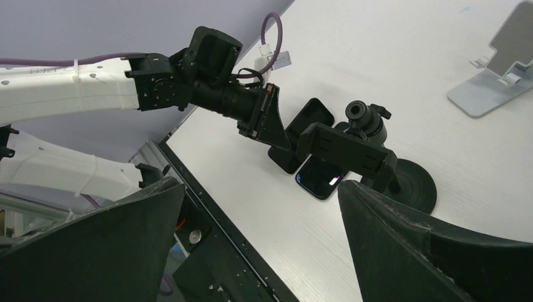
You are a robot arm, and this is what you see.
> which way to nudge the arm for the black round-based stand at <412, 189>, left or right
right
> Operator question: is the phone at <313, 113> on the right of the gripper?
yes
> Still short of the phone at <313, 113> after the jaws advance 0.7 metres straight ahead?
no
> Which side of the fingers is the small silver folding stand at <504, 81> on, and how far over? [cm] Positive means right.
34.7
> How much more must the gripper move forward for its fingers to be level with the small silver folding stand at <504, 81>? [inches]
9.5
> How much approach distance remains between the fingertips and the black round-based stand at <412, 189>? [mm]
136
